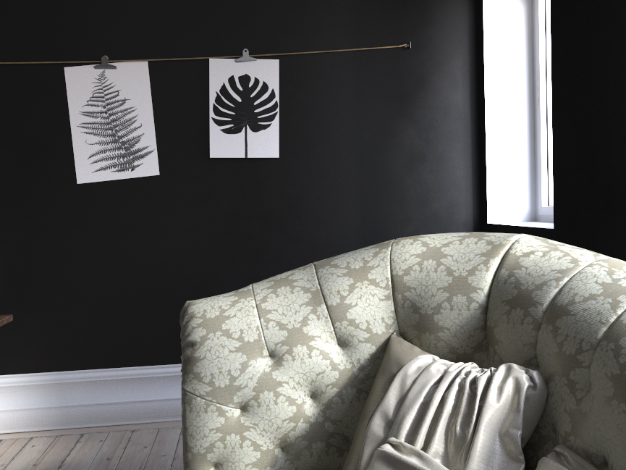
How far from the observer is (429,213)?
3.90 m

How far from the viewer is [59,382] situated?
3.69m

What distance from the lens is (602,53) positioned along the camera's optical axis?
2.56m

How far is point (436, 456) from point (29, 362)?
2.89 metres

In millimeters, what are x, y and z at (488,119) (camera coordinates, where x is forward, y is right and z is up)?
(3814, 1040, 683)

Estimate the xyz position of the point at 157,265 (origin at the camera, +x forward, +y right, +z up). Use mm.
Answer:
(3738, -906, -177)

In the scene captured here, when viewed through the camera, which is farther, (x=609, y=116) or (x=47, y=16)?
(x=47, y=16)

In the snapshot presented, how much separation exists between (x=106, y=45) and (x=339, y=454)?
8.97 feet

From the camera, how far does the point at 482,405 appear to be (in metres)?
1.55

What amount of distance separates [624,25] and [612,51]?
4.3 inches

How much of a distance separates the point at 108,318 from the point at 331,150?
1634 mm

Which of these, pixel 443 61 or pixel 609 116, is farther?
pixel 443 61

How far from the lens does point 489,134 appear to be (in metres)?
3.82

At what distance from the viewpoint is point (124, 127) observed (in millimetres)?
3677

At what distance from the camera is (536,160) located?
3828 millimetres

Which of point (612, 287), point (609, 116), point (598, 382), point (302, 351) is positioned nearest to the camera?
point (598, 382)

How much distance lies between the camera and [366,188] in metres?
3.85

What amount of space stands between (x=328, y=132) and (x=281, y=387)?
2160 millimetres

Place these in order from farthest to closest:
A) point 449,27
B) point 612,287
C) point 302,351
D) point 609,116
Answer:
point 449,27 → point 609,116 → point 302,351 → point 612,287

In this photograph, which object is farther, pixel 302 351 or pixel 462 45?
pixel 462 45

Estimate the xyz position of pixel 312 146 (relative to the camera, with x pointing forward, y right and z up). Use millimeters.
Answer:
(3800, -4, 523)

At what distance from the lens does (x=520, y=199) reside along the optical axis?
3859 mm

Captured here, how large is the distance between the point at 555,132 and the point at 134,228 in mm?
2321
